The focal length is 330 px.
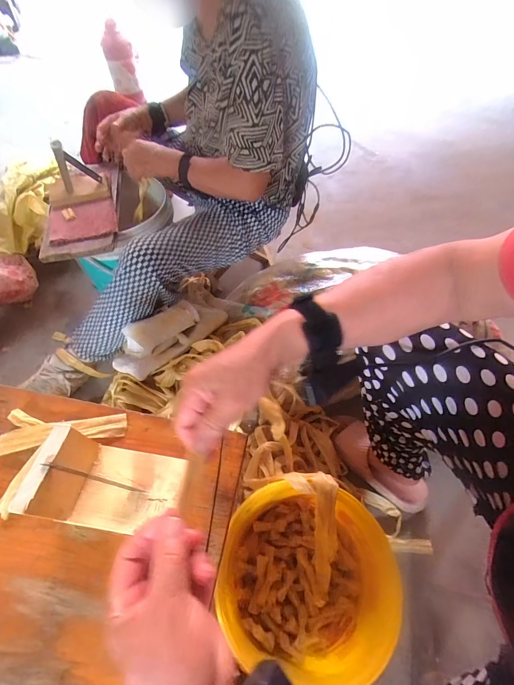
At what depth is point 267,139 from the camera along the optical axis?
0.639 m

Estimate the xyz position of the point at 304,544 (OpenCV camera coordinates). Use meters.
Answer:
(0.089, 0.377, 0.606)

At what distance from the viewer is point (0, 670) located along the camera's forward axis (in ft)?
0.877

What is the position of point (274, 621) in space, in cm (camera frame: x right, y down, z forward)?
(2.9, 45.6, 53.2)

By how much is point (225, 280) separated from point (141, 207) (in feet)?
1.375

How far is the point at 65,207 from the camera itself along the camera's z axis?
0.796 metres

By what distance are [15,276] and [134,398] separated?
0.575m

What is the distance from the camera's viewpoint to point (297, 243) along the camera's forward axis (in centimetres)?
122.6

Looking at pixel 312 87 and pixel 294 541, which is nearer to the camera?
pixel 294 541

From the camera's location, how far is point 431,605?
2.024 feet

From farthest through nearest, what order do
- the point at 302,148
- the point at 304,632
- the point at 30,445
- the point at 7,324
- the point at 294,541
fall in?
the point at 7,324, the point at 302,148, the point at 294,541, the point at 304,632, the point at 30,445

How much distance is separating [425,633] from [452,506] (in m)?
0.235

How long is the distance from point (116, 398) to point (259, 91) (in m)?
0.698

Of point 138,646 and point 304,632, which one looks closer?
point 138,646

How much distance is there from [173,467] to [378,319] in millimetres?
258

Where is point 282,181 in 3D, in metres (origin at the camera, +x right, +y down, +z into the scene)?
(0.065, -0.411, 0.828)

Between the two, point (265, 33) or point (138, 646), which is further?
point (265, 33)

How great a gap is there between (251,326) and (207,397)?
0.521 meters

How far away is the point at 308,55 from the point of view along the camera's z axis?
2.173 ft

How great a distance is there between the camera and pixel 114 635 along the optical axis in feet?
0.671

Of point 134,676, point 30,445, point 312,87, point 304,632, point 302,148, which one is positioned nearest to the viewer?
point 134,676

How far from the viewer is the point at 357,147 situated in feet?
5.215

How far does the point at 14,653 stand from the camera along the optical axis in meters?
0.274
